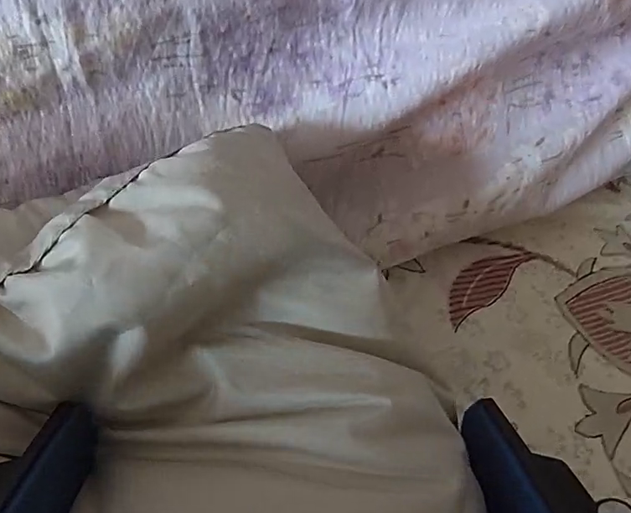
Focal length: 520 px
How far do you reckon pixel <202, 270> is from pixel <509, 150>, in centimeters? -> approximately 9.7 cm
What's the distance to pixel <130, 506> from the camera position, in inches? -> approximately 3.5 in
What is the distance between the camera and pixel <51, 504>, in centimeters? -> approximately 7.8 cm
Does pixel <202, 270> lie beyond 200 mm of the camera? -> no
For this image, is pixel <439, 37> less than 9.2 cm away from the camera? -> no
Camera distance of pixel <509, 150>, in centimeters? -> approximately 14.1 cm
